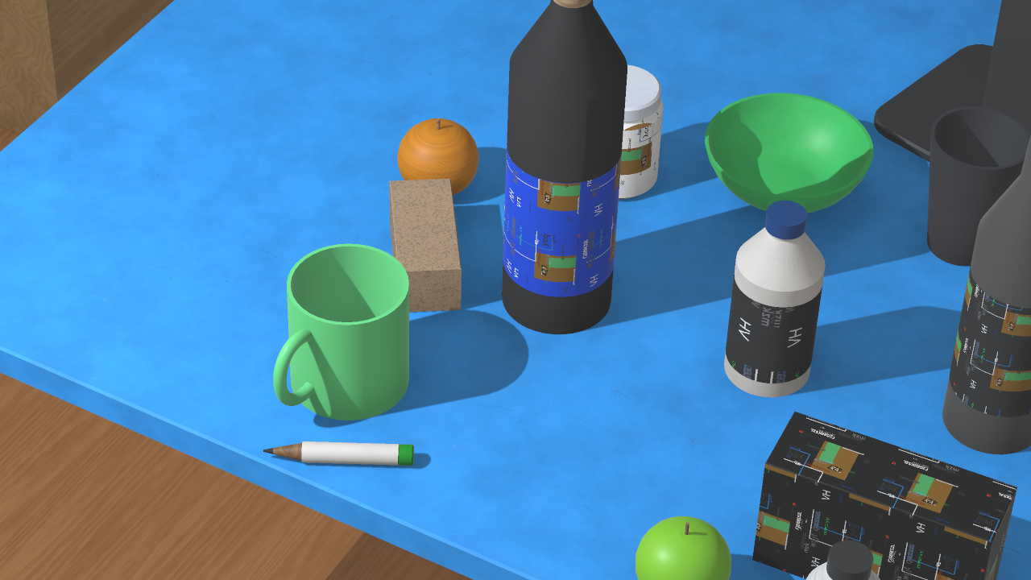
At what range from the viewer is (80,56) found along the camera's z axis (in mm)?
3250

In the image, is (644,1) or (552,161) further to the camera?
(644,1)

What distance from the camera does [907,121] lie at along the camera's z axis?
223.4 centimetres

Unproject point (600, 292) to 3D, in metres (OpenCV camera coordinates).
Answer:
(0.067, 0.002, 2.022)

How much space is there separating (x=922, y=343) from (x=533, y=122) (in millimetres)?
377

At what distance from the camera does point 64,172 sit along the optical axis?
2165 mm

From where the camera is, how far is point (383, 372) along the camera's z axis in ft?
6.344

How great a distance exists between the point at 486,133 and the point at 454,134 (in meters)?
0.103

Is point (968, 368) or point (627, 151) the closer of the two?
point (968, 368)

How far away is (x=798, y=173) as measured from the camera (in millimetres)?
2185

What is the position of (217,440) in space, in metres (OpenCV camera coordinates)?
(-0.224, 0.113, 1.934)

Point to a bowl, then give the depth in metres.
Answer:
(788, 150), 2.202 metres

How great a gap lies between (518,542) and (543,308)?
227 mm

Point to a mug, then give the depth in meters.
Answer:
[345, 352], 1.907 meters

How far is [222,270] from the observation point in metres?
2.078

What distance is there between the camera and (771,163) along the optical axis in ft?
7.199

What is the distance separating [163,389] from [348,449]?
0.165 m

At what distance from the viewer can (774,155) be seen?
220.0 centimetres

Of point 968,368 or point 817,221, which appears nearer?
point 968,368
